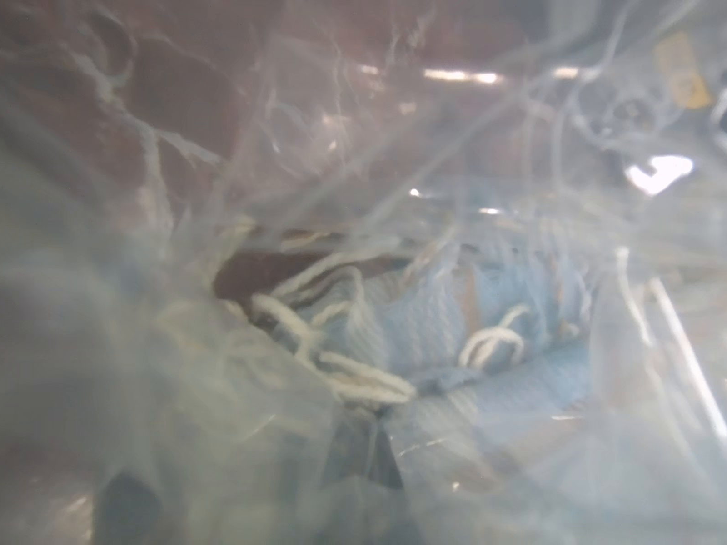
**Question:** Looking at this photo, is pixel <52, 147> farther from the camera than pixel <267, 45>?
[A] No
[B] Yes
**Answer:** A

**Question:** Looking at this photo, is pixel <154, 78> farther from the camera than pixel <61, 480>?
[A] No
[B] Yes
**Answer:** B

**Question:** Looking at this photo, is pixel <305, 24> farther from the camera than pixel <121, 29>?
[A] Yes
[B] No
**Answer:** A

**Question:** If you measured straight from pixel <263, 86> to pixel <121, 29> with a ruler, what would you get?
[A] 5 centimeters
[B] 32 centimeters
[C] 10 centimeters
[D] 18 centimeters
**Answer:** A

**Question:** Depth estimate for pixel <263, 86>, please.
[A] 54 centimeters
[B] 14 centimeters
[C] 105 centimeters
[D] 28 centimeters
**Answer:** B

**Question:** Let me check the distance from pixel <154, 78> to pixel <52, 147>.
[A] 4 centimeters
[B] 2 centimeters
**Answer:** A

